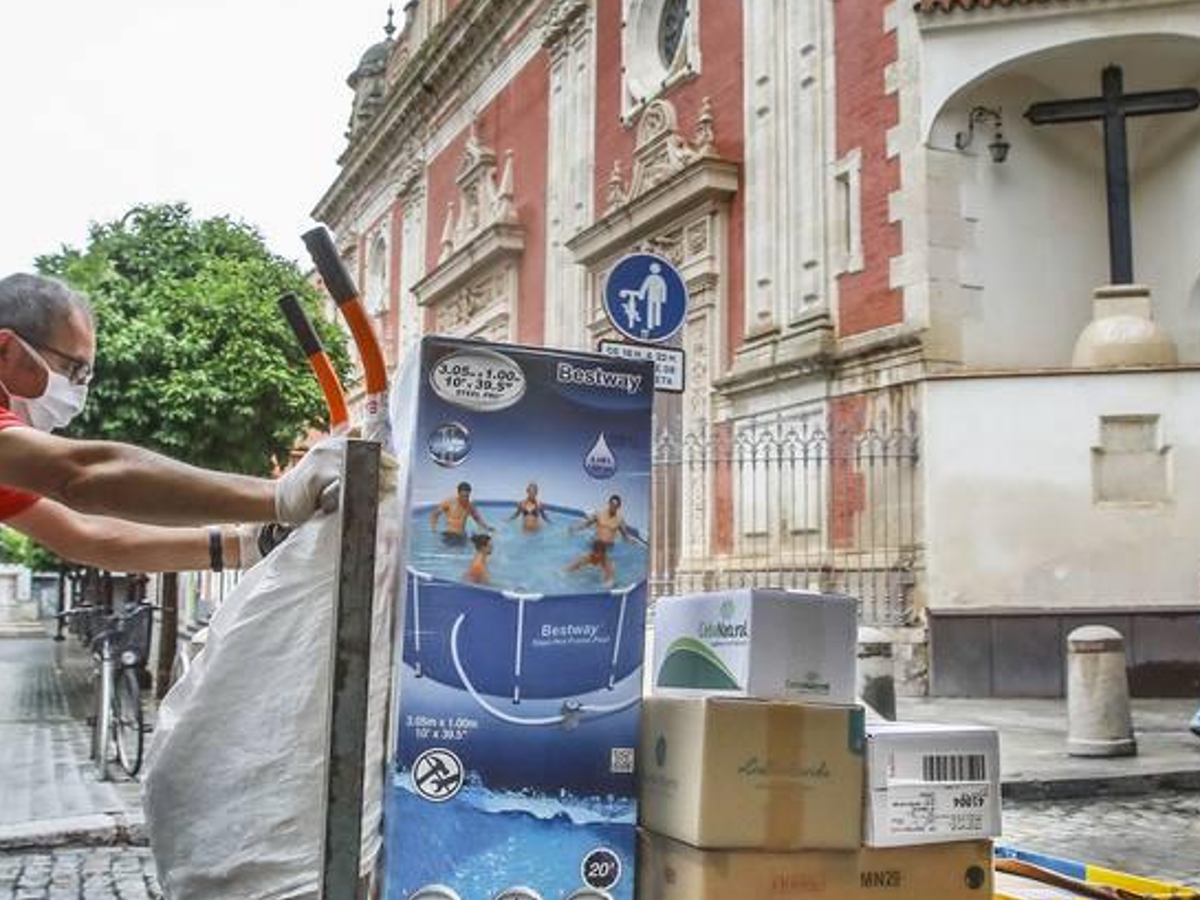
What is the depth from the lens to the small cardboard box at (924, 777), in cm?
229.9
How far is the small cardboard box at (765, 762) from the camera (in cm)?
222.5
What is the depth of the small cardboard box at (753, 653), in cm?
238.7
